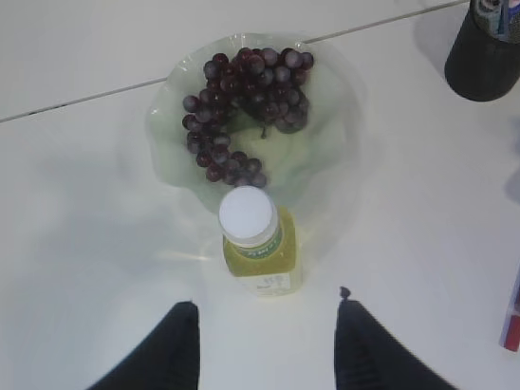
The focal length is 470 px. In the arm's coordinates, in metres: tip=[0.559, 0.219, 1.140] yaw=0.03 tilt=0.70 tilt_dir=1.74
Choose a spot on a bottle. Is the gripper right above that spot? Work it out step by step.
Bottle: at (260, 242)
Where the gripper would land: (303, 362)
Error right in the image ~ -0.024 m
Error up in the image ~ 0.076 m
Image right, in the arm's axes = (cos(yaw), sin(yaw)) = (cos(0.03), sin(0.03)) = (1.000, 0.030)
Image up, in the arm's axes = (-sin(yaw), cos(yaw)) = (-0.030, 1.000)
Move = error right * image right + error up * image up = -0.024 * (1.000, 0.030) + 0.076 * (-0.030, 1.000) = (-0.026, 0.075) m
Target = tip + move = (0.559, 0.219) + (-0.026, 0.075) = (0.533, 0.294) m
Length of the move = sqrt((-0.026)**2 + 0.075**2) = 0.079 m
Lined up (within 0.02 m)? 0.079 >= 0.02, so no
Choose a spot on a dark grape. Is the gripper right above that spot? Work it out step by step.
Dark grape: at (213, 171)
Where the gripper would land: (303, 362)
Error right in the image ~ -0.096 m
Error up in the image ~ 0.205 m
Image right, in the arm's axes = (cos(yaw), sin(yaw)) = (cos(0.03), sin(0.03)) = (1.000, 0.030)
Image up, in the arm's axes = (-sin(yaw), cos(yaw)) = (-0.030, 1.000)
Move = error right * image right + error up * image up = -0.096 * (1.000, 0.030) + 0.205 * (-0.030, 1.000) = (-0.102, 0.202) m
Target = tip + move = (0.559, 0.219) + (-0.102, 0.202) = (0.457, 0.421) m
Length of the move = sqrt((-0.102)**2 + 0.202**2) = 0.226 m
Lined up (within 0.02 m)? 0.226 >= 0.02, so no
